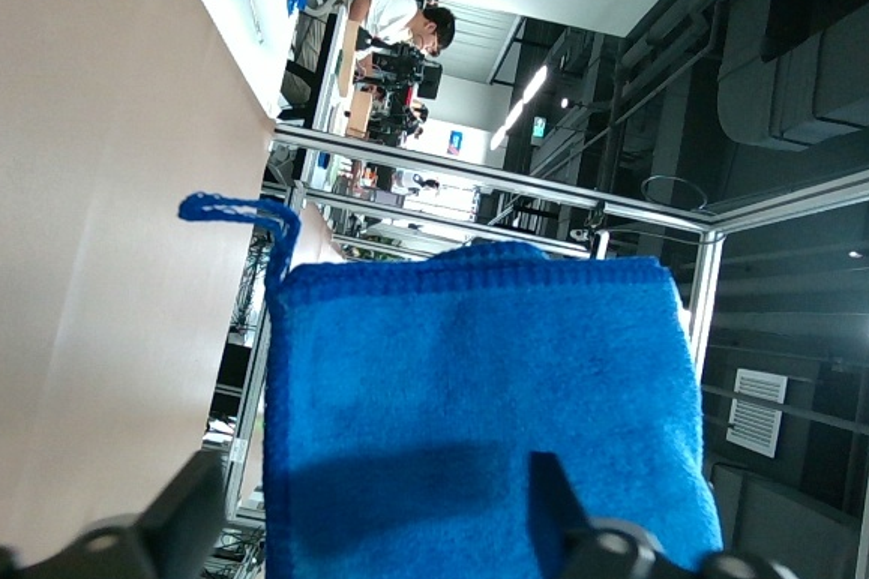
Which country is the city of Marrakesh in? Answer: Morocco
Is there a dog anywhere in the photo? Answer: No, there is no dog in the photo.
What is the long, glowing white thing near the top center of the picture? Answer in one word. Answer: Light
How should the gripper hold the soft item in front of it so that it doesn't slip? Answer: Pinch several layers firmly.
Tell me how the hand must move, in its own frame, to be at the towel seen at [484, 429]. Answer: right by 28 millimeters; up by 23 millimeters; back by 14 millimeters
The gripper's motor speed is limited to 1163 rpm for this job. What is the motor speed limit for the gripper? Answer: The gripper's motor speed limit is 1163 rpm.
